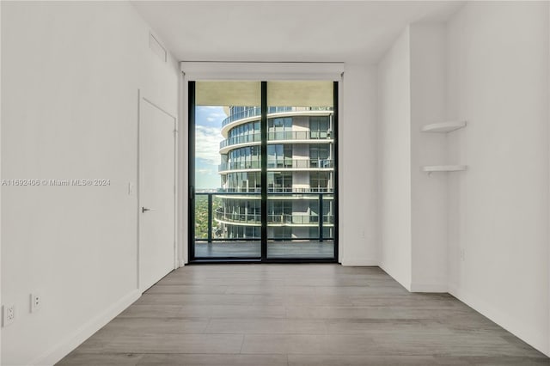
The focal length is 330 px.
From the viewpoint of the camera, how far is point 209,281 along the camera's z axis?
3.55 metres

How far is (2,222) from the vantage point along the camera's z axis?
5.13 feet

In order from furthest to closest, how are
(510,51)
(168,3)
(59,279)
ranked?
(168,3) > (510,51) > (59,279)

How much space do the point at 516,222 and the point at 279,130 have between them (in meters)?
2.94

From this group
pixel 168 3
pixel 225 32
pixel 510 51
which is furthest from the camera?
pixel 225 32

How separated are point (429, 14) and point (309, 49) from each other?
1296 millimetres

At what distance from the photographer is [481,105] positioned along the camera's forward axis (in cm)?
268

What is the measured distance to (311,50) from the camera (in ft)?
12.7

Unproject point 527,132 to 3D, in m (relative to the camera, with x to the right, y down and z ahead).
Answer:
(1.70, -0.34, 2.19)

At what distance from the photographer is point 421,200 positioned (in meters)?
3.22

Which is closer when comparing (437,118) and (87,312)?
(87,312)

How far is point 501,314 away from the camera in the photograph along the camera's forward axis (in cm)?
241

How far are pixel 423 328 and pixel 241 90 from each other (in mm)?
3509

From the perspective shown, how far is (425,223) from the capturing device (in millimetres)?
3213

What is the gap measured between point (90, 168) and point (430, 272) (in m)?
3.12

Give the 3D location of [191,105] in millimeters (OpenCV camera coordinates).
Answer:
(-1138, -1057, 4418)

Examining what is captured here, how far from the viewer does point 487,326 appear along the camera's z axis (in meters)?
2.42

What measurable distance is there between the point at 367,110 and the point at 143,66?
9.02ft

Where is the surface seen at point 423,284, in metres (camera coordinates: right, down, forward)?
(1.45, 1.00, 3.19)

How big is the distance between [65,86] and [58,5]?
0.48m

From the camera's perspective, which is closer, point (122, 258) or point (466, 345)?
point (466, 345)

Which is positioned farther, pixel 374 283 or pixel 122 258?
pixel 374 283

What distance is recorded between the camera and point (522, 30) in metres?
2.24
